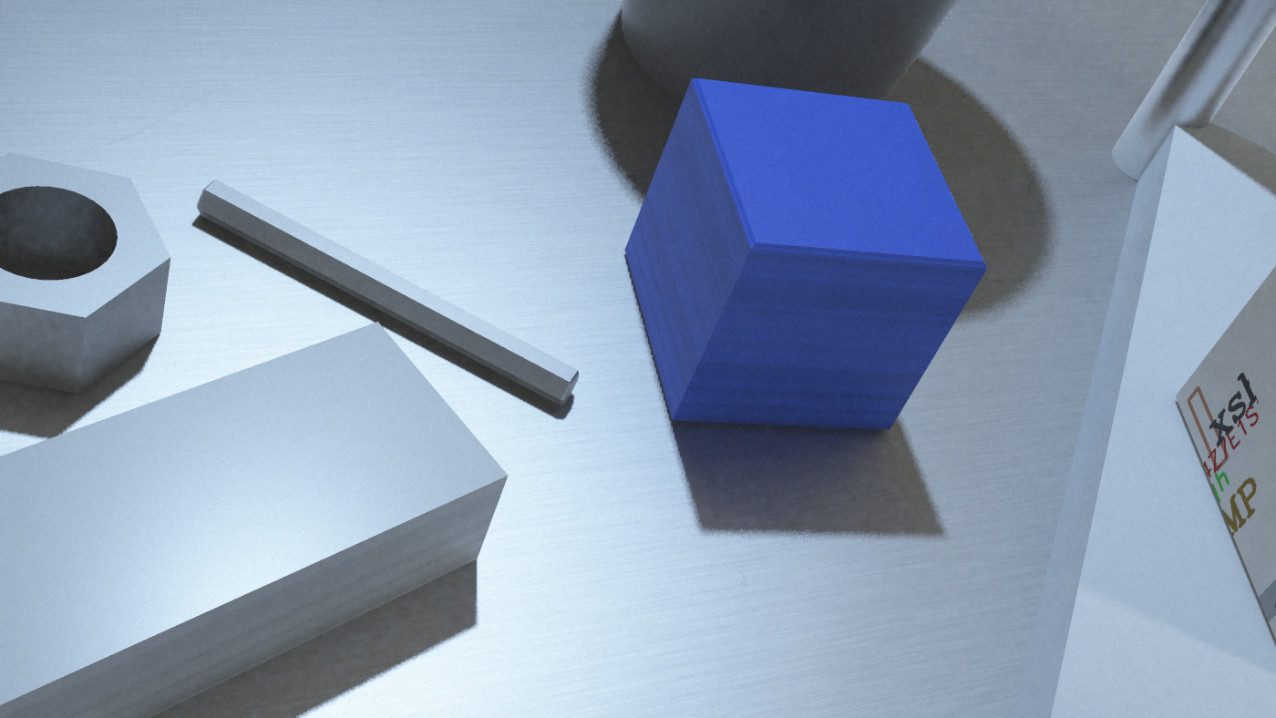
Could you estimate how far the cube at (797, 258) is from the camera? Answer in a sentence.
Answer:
The depth is 25.9 cm.
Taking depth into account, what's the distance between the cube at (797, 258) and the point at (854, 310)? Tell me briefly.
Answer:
~1.8 cm
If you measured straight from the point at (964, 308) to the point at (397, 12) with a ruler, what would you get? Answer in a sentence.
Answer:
They're about 13.2 cm apart.
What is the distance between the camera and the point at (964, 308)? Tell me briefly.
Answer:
Approximately 33.0 cm.
